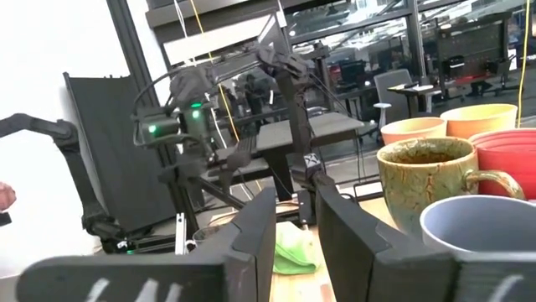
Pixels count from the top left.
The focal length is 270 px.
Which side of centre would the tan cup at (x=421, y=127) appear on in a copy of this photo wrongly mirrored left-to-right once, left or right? left
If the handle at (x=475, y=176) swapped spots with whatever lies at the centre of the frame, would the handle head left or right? left
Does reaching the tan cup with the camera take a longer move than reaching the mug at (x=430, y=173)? yes
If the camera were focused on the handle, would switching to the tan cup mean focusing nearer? no
